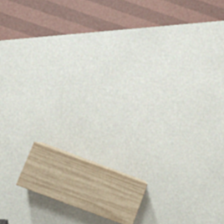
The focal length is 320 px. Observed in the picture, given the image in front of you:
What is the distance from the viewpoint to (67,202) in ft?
0.751

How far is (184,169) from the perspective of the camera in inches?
9.99

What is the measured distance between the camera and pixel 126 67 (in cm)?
26.5

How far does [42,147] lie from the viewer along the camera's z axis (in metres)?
0.234

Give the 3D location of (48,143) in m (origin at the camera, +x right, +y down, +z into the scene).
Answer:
(-0.050, 0.025, 0.260)

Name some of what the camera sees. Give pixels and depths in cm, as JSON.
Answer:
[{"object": "block", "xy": [82, 183], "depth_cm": 23.0}]

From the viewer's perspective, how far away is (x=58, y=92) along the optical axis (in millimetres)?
264

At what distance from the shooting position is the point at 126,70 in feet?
0.868

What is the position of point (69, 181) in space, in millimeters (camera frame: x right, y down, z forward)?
(-29, 49, 230)

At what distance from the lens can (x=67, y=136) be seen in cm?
26.0

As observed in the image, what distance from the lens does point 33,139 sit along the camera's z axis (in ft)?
0.854

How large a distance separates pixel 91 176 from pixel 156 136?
63 mm
